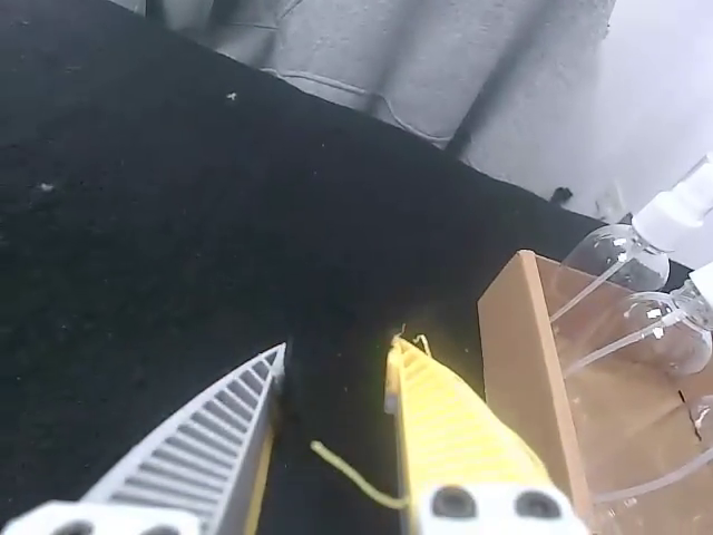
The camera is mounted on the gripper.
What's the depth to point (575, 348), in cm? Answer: I'd estimate 30.4 centimetres.
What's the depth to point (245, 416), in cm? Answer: I'd estimate 10.0 centimetres.
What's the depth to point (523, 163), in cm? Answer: I'd estimate 59.8 centimetres.
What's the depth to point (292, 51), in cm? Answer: I'd estimate 56.6 centimetres.
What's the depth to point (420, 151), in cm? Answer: I'd estimate 41.6 centimetres.
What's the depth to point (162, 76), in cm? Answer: I'd estimate 35.3 centimetres.
